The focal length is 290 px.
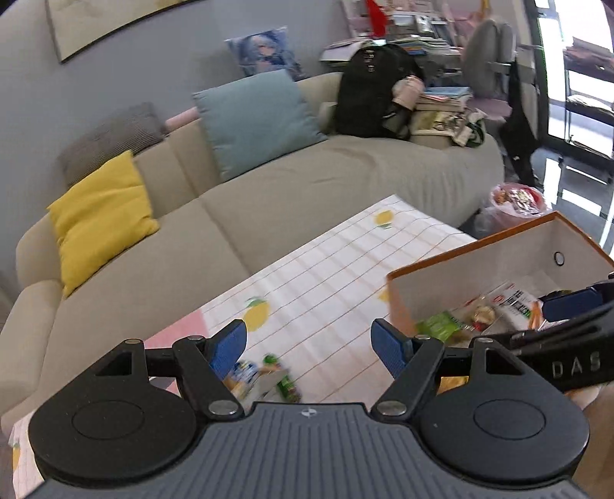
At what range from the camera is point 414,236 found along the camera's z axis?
51.6 cm

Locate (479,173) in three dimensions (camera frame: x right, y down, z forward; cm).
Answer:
(58.5, -28.2, 82.4)

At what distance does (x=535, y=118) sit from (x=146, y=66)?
1.750 metres

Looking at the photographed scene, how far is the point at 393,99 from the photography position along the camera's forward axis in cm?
89.9

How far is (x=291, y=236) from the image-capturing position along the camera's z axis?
0.633 m

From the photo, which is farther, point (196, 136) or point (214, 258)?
point (196, 136)

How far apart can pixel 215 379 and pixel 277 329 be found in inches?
14.48

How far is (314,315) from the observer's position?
43.4 cm

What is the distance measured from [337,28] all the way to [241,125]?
0.925 metres

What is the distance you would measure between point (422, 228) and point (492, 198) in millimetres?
505

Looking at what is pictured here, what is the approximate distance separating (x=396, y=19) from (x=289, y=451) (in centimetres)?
180.8

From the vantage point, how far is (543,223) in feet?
0.976

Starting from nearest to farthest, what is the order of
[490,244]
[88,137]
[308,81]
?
[490,244]
[88,137]
[308,81]

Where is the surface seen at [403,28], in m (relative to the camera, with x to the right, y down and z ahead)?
(0.554, -1.320, 1.201)

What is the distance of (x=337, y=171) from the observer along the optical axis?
79.8 centimetres

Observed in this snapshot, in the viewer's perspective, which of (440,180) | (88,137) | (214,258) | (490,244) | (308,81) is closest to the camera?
(490,244)

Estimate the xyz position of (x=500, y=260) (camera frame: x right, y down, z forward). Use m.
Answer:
(0.255, 0.005, 0.318)

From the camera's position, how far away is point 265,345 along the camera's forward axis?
41.2cm

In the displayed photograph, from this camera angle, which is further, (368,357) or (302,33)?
(302,33)

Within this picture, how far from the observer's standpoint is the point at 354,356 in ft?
1.179

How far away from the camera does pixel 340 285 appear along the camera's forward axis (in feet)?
1.539

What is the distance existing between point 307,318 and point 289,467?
395mm

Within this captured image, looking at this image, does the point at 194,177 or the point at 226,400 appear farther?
the point at 194,177
